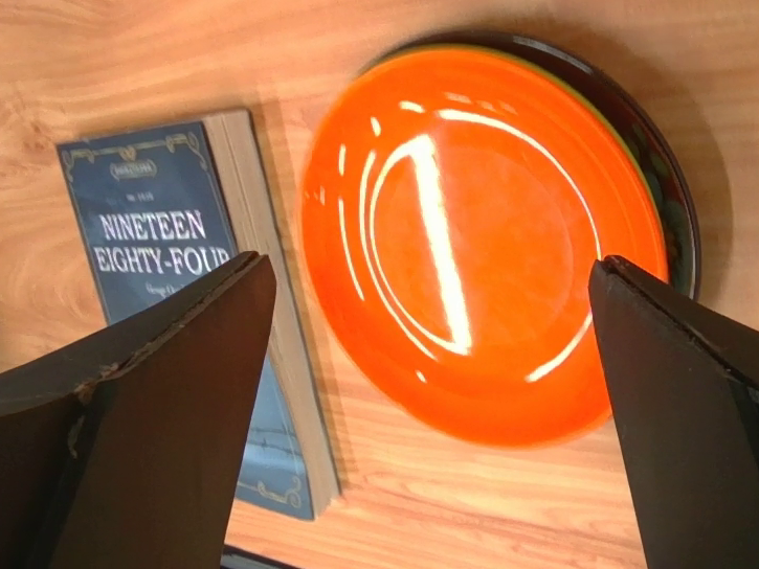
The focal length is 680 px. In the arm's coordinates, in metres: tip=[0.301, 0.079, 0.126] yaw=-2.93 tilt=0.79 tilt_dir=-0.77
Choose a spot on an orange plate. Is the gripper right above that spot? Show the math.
Orange plate: pixel (460, 241)
Going straight down, the gripper lands at: (560, 182)
Gap right in the picture ≈ -0.040 m
Gap up in the picture ≈ -0.028 m
Picture right, in the arm's axes = (cos(yaw), sin(yaw)) = (cos(-2.93), sin(-2.93)) = (-0.978, -0.210)
Picture up, in the arm's axes = (-sin(yaw), cos(yaw)) = (0.210, -0.978)
Move = gap right × picture right + gap up × picture up = -0.040 × (-0.978, -0.210) + (-0.028) × (0.210, -0.978) = (0.033, 0.036) m
Goal = tip + move = (0.301, 0.079) + (0.033, 0.036) = (0.334, 0.115) m
Length of the move = √(0.033² + 0.036²) = 0.049 m
Lined up (within 0.02 m)? 0.049 ≥ 0.02, so no
